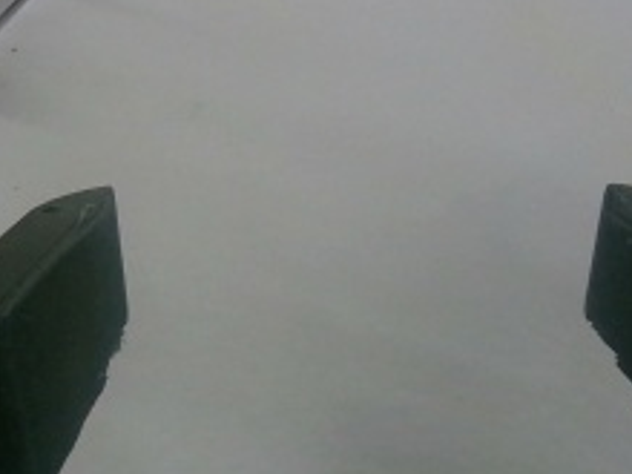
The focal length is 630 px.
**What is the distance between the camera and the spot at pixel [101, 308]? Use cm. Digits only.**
9.0

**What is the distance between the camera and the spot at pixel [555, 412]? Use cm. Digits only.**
15.0

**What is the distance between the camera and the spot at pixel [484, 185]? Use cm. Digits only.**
18.5

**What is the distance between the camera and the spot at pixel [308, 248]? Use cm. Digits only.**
17.5

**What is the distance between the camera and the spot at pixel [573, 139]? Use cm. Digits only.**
19.4

